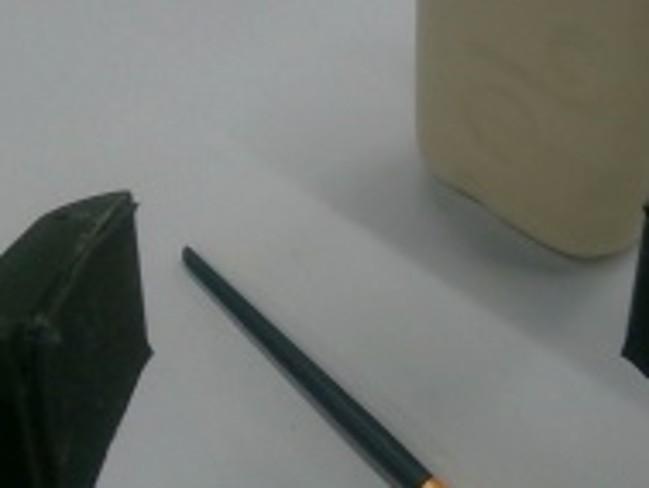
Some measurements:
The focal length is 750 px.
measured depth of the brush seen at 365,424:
7.8 inches
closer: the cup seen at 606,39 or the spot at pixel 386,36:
the cup seen at 606,39
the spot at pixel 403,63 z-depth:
11.8 inches
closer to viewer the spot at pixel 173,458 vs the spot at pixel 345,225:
the spot at pixel 173,458
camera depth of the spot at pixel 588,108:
7.1 inches
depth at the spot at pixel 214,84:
11.9 inches
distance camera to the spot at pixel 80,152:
11.2 inches
